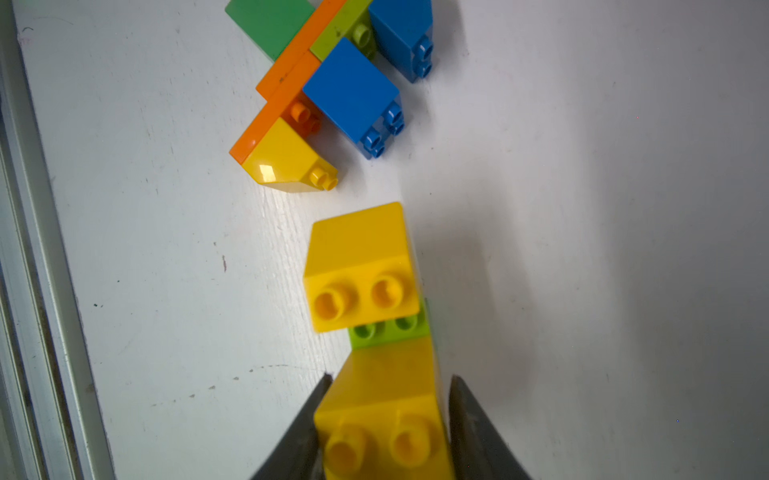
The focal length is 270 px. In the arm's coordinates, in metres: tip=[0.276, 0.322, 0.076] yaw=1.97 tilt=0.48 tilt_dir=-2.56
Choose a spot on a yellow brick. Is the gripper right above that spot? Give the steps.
Yellow brick: at (383, 407)
Going straight down, the gripper lands at: (387, 392)
Offset right in the image ≈ 0.001 m
Offset up in the image ≈ 0.010 m (as if seen from straight overhead; perspective puts the point's pixel below the landing spot)
Image right, in the arm's axes = (cos(yaw), sin(yaw)) = (cos(1.97), sin(1.97)) = (-0.389, 0.921)
Image up, in the arm's axes = (-sin(yaw), cos(yaw)) = (-0.921, -0.389)
Move = offset right × image right + offset up × image up = 0.001 × (-0.389, 0.921) + 0.010 × (-0.921, -0.389) = (-0.010, -0.003) m
Target = tip + move = (0.276, 0.322) + (-0.010, -0.003) = (0.266, 0.319) m
Distance to move = √((-0.010)² + (-0.003)²) = 0.010 m
Lined up (within 0.02 m)? 0.010 < 0.02, so yes
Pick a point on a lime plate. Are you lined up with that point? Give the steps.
Lime plate: at (389, 333)
Going straight down, the gripper lands at: (387, 392)
Offset right in the image ≈ 0.001 m
Offset up in the image ≈ 0.020 m
Image right, in the arm's axes = (cos(yaw), sin(yaw)) = (cos(1.97), sin(1.97)) = (-0.389, 0.921)
Image up, in the arm's axes = (-sin(yaw), cos(yaw)) = (-0.921, -0.389)
Move = offset right × image right + offset up × image up = 0.001 × (-0.389, 0.921) + 0.020 × (-0.921, -0.389) = (-0.019, -0.007) m
Target = tip + move = (0.276, 0.322) + (-0.019, -0.007) = (0.257, 0.315) m
Distance to move = √((-0.019)² + (-0.007)²) = 0.02025 m
Lined up (within 0.02 m)? 0.02025 ≥ 0.02, so no
